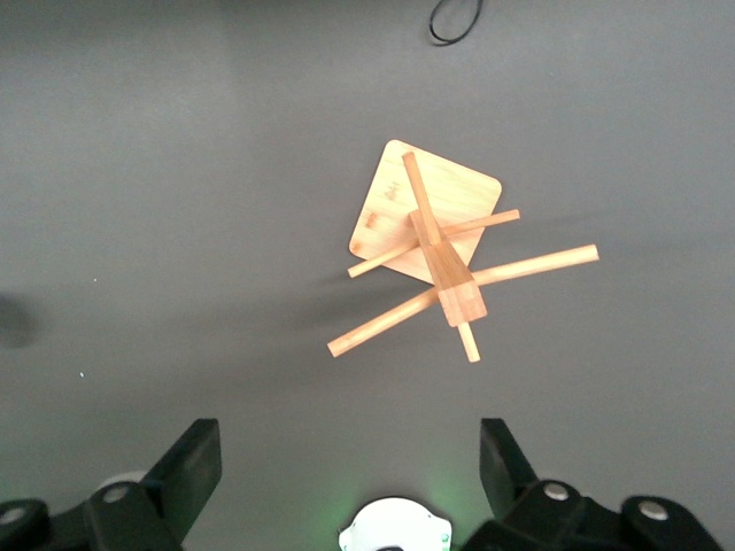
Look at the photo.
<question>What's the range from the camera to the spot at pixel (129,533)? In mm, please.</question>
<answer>About 86mm from the camera.</answer>
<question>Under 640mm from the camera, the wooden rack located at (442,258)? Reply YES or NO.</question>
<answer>YES</answer>
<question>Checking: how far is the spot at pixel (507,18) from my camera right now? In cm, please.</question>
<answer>53.4cm.</answer>
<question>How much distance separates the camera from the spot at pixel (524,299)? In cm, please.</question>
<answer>Roughly 63.3cm from the viewpoint.</answer>
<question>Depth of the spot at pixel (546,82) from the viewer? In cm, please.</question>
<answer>That's 55.3cm.</answer>
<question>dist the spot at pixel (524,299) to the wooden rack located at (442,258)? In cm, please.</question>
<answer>The distance is about 33.9cm.</answer>
